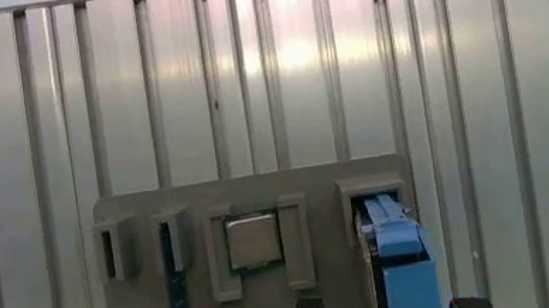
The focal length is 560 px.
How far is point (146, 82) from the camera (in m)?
0.378
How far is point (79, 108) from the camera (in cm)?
37.2
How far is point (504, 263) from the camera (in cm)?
38.0
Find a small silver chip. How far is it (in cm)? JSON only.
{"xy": [253, 245], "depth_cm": 35.5}
